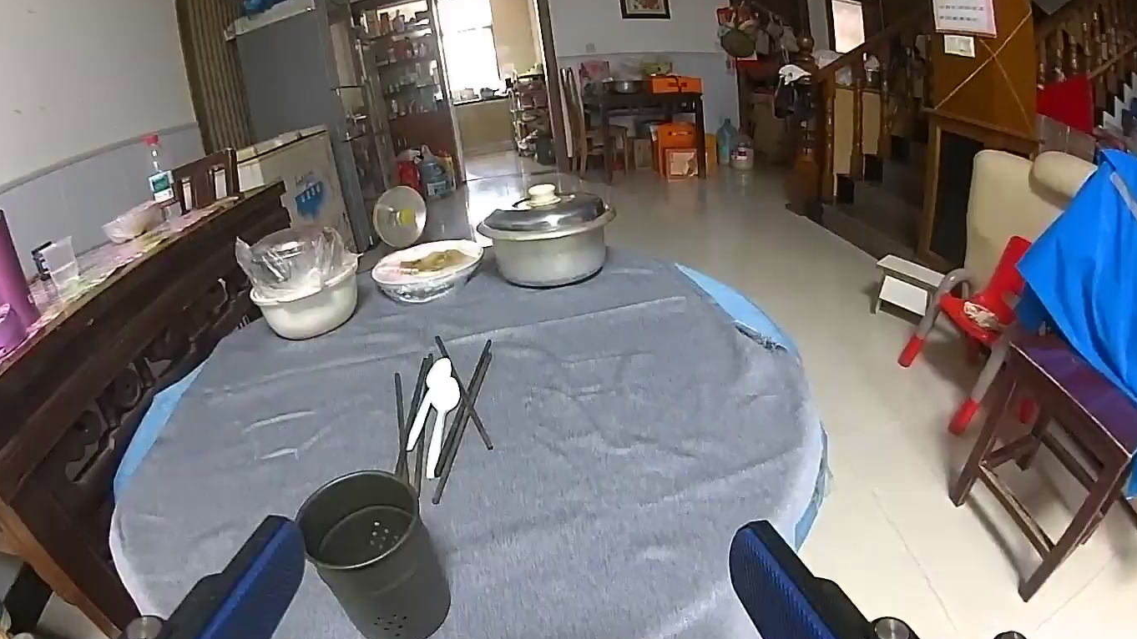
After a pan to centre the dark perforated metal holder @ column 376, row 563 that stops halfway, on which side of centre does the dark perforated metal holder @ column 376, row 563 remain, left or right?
left

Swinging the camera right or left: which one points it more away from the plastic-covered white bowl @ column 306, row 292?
right

